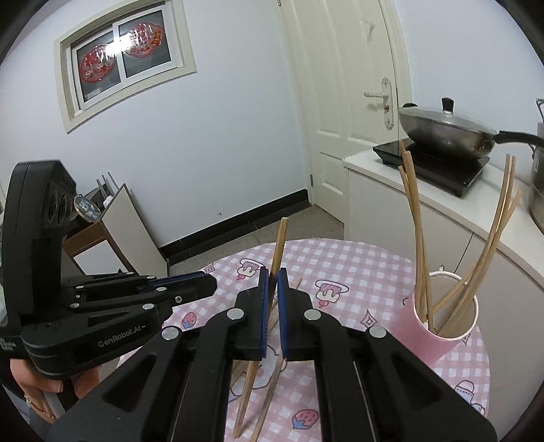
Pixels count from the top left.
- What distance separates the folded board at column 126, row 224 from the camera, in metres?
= 1.000
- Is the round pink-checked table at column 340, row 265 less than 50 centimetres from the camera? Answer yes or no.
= Yes
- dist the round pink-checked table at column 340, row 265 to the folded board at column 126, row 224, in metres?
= 1.157
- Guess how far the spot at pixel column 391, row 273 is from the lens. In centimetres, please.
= 29.5
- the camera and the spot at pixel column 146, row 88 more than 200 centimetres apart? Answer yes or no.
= No
